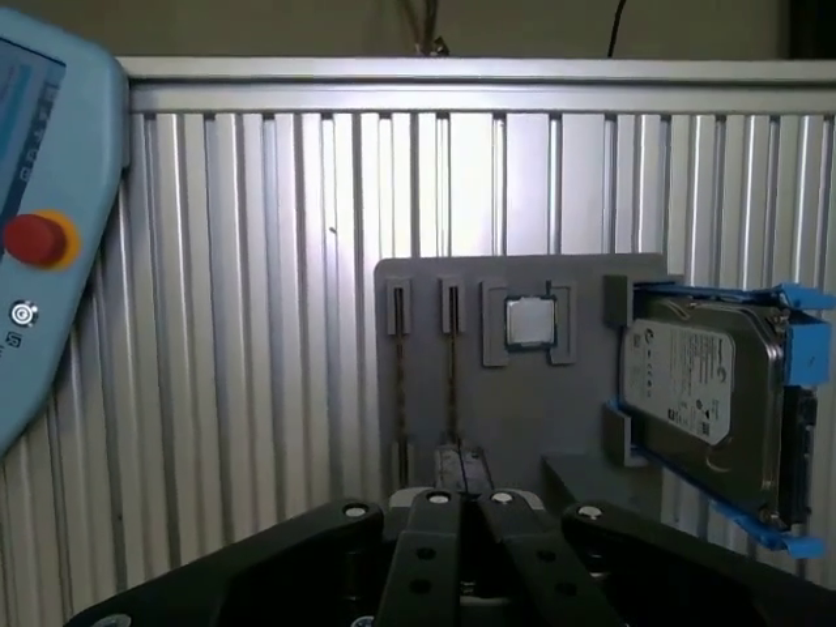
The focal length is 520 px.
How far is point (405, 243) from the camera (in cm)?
36.1
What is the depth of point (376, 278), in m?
0.357
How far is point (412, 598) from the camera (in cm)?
7.5
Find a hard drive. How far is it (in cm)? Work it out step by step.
Position in the image: (724, 421)
Opposite edges: (709, 492), (725, 302)
Size in pixels = sqrt((725 - 709)^2 + (492 - 302)^2) = 191 px
True size: about 10.0 cm
Depth = focal length * true size / size in pixels = 520 * 10.0 / 191 = 27.2 cm
